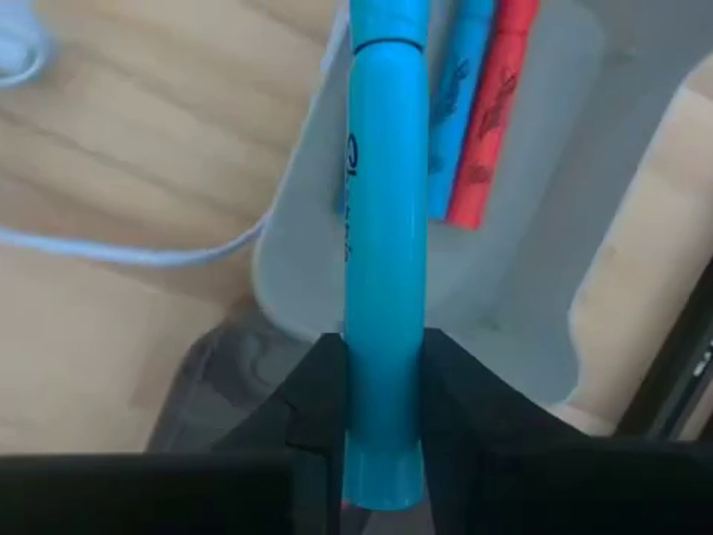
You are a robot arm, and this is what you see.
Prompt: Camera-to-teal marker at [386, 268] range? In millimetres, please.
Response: 93

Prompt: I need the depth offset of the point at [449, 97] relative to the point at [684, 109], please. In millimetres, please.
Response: -42

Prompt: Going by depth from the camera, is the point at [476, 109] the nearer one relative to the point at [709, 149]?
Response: Yes

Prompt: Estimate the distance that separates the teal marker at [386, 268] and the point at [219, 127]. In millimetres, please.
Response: 173

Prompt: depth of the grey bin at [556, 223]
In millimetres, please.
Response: 242

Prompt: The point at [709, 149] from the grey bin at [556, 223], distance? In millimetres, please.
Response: 111

